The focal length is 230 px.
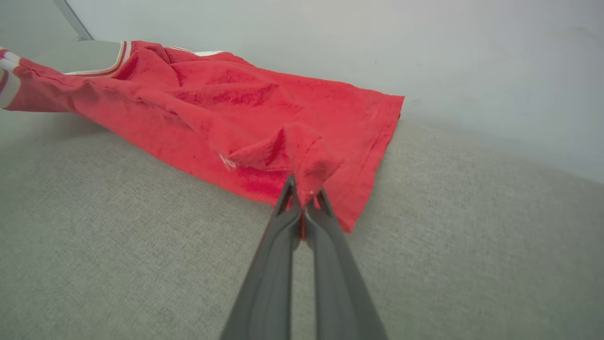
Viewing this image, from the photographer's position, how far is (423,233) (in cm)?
18.5

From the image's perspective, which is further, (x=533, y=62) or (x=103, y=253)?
(x=533, y=62)

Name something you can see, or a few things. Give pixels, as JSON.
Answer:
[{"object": "hem", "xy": [309, 162]}]

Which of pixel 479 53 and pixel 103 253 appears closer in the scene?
pixel 103 253

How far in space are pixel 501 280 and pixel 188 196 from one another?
261mm

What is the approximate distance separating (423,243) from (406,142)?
116 millimetres

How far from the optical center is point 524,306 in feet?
0.496

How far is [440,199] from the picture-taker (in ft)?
0.676

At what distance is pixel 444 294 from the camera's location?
158 millimetres

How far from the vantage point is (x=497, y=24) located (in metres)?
0.282

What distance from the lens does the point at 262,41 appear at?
0.471 metres

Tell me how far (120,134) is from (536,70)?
526 millimetres

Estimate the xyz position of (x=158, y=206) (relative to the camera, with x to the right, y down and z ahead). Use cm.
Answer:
(-12.7, 3.5, 20.6)

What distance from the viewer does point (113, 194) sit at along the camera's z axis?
215 millimetres

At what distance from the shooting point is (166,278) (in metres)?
0.169

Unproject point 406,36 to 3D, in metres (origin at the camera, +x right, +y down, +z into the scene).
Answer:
(0.159, -0.196, 0.343)

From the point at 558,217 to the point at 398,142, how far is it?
0.510 ft

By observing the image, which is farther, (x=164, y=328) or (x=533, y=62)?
(x=533, y=62)
